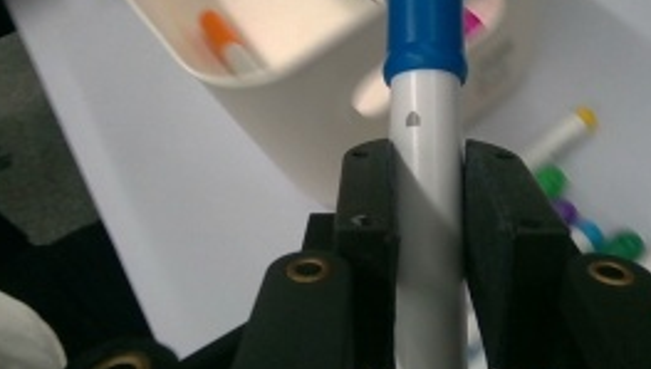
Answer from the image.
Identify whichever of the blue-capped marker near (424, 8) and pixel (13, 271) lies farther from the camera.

Pixel (13, 271)

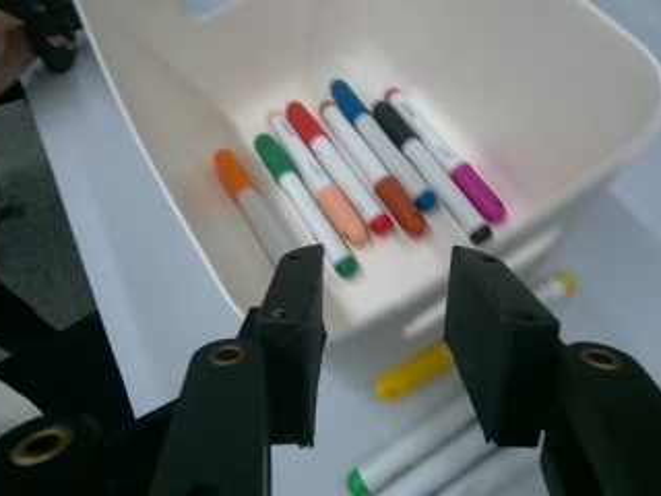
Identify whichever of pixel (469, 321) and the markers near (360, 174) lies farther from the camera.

The markers near (360, 174)

